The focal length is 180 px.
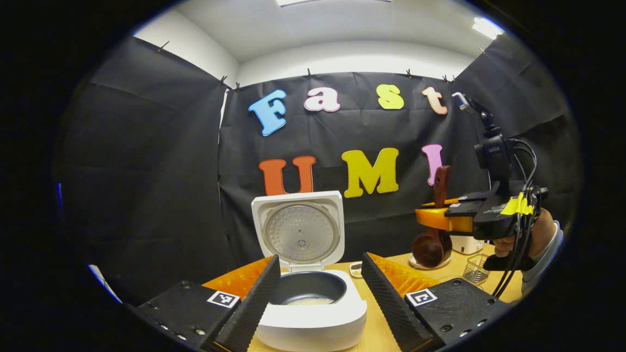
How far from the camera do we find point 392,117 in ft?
2.98

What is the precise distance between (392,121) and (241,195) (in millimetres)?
993

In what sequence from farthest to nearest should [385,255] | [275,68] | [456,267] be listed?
[275,68], [385,255], [456,267]

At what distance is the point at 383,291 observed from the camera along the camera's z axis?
79 mm

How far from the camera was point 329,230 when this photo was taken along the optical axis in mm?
410

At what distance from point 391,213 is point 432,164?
1.397 ft

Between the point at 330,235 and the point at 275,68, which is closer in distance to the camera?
the point at 330,235

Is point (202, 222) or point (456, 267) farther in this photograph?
point (202, 222)

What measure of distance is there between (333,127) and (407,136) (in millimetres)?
442

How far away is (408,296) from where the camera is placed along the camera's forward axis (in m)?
0.06

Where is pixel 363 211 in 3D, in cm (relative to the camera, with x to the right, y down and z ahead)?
(26.2, 21.3, 86.9)

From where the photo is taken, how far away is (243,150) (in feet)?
3.09

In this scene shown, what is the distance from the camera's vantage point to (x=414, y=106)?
89.5 cm

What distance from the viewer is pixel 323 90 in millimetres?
969

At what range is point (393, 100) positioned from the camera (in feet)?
3.02

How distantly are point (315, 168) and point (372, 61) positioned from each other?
107.3 centimetres

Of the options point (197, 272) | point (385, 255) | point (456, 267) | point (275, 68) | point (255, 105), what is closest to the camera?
point (456, 267)

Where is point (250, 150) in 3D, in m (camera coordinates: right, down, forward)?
(-0.356, -0.165, 0.941)

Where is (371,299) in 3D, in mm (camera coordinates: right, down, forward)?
(164, 416, 369)

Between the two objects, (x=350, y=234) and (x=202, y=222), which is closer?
(x=202, y=222)

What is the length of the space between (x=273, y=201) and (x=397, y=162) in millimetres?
759

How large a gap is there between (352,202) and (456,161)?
74.7cm

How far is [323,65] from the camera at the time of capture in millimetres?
1086
